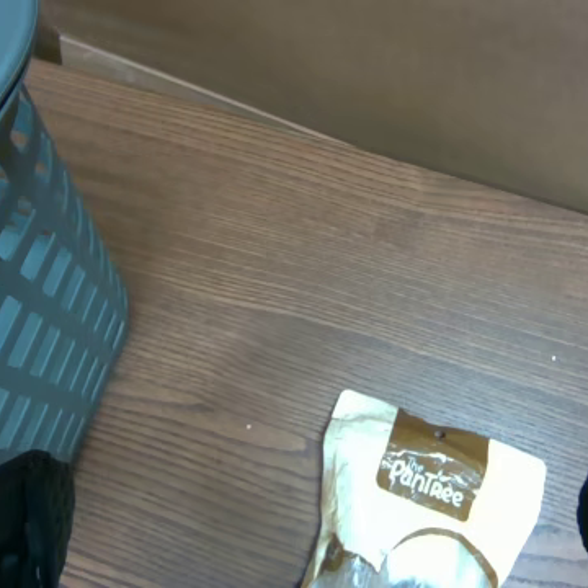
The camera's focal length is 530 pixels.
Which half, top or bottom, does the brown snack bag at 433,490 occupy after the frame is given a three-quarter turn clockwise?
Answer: top
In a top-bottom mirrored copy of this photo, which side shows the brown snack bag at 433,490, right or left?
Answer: right
